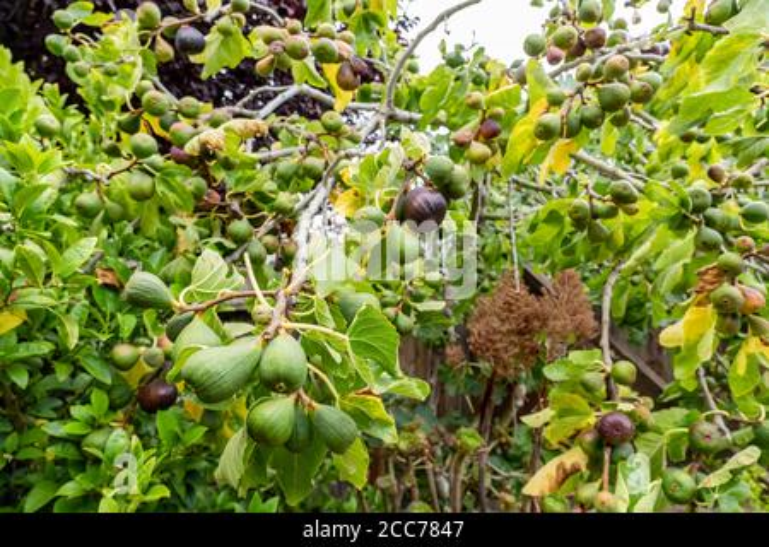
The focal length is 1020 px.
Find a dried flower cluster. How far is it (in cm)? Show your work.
Position in the image: (530, 323)
Endpoints: (469, 342), (590, 305)
Apparent size = sqrt((590 - 469)^2 + (342 - 305)^2) = 127 px
Physical size: about 19.1 cm
Depth = focal length * physical size / apparent size = 1020 * 19.1 / 127 = 153.4 cm
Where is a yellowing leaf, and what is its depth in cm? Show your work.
Position in the image: (522, 139)
Endpoints: (506, 175), (542, 98)
Apparent size = sqrt((542 - 506)^2 + (175 - 98)^2) = 85 px
Physical size: about 10.0 cm
Depth = focal length * physical size / apparent size = 1020 * 10.0 / 85 = 120.0 cm
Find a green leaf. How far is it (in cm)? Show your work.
Position in the image: (375, 339)
Endpoints: (358, 311), (399, 375)
Apparent size = sqrt((399 - 358)^2 + (375 - 311)^2) = 76 px
Physical size: about 6.4 cm
Depth = focal length * physical size / apparent size = 1020 * 6.4 / 76 = 85.9 cm
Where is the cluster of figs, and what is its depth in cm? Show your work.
Position in the image: (233, 375)
Endpoints: (123, 296), (354, 440)
Apparent size = sqrt((354 - 123)^2 + (440 - 296)^2) = 272 px
Physical size: about 22.2 cm
Depth = focal length * physical size / apparent size = 1020 * 22.2 / 272 = 83.2 cm
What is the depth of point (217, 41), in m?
1.371
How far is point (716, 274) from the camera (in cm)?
110.4
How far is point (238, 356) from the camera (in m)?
0.820
